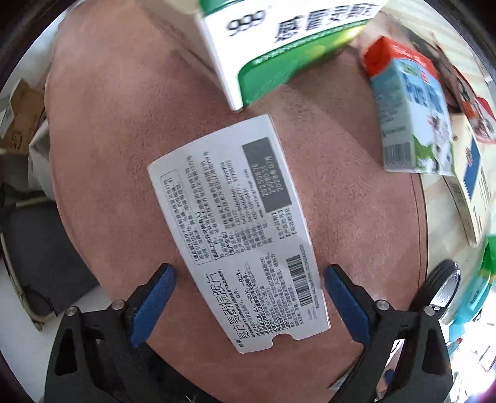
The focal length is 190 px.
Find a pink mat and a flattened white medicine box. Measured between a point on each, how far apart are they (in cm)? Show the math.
Pink mat: pixel (118, 161), depth ≈ 10.3 cm
Flattened white medicine box: pixel (236, 229), depth ≈ 10.1 cm
Difference in the image plane ≈ 9.1 cm
Depth difference = 10.3 − 10.1 = 0.2 cm
Straight-line distance = √(difference in the image plane² + depth difference²) = √(9.1² + 0.2²) = 9.1 cm
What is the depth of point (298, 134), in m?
0.095
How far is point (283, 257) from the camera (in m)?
0.101
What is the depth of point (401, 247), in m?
0.101
